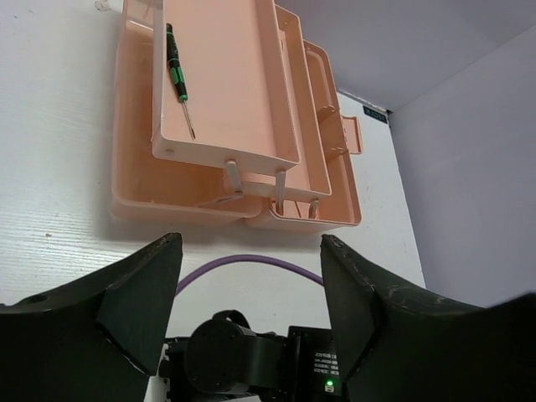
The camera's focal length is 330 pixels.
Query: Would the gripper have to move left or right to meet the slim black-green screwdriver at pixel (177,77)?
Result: left
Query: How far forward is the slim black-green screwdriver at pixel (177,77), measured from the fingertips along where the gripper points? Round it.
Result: roughly 0.27 m
